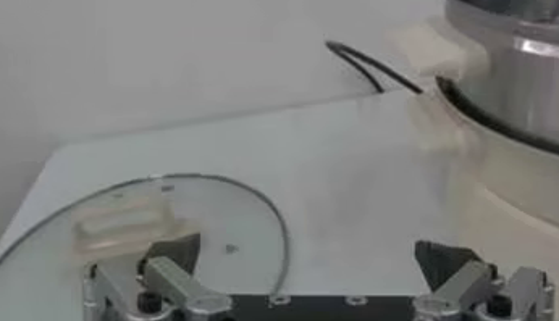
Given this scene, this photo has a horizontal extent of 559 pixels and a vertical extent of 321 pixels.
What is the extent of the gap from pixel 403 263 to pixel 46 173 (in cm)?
46.2

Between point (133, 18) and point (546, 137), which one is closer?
point (546, 137)

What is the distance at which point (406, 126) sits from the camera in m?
0.654

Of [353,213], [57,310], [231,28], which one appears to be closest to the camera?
[57,310]

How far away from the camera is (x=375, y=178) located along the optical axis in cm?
57.1

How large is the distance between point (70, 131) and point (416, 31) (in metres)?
0.534

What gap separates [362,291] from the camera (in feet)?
1.456

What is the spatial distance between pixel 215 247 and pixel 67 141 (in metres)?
0.357

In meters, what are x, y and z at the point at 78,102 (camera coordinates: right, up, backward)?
(-0.271, 0.079, -0.711)

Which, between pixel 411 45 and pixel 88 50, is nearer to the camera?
pixel 411 45

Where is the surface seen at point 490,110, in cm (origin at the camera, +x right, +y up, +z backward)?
(13.2, 3.2, -33.0)

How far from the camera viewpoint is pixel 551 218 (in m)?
0.329

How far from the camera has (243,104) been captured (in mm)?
731

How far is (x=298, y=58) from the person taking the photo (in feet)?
2.308

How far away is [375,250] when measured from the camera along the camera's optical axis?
1.570 ft

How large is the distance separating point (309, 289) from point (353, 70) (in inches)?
14.16

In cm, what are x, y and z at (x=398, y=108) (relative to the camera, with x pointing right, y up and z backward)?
(15.5, 6.8, -69.2)

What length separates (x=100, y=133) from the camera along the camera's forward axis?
2.418 ft

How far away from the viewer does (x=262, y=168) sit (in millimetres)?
617

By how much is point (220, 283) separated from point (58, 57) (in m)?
0.401

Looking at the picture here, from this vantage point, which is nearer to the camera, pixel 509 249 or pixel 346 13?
pixel 509 249

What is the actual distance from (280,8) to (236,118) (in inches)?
6.38

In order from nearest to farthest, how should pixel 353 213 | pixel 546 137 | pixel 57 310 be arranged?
pixel 546 137
pixel 57 310
pixel 353 213
